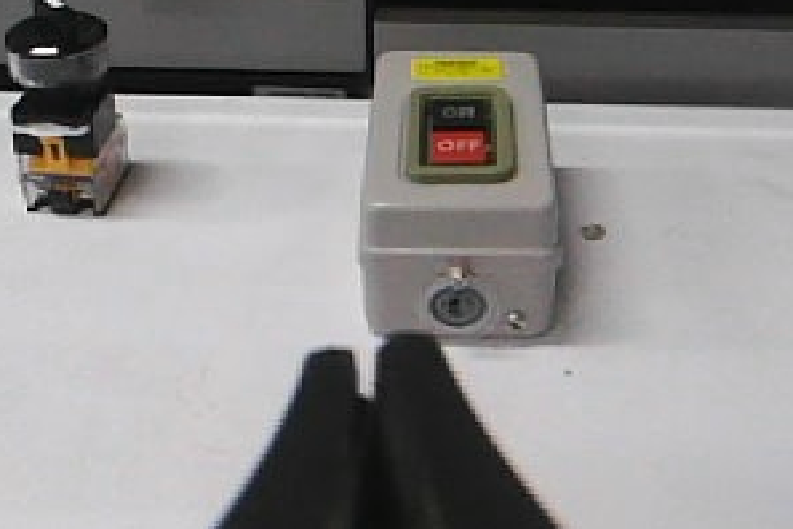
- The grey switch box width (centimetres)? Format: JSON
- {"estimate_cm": 5.5}
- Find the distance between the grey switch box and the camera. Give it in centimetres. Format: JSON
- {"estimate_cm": 38.4}
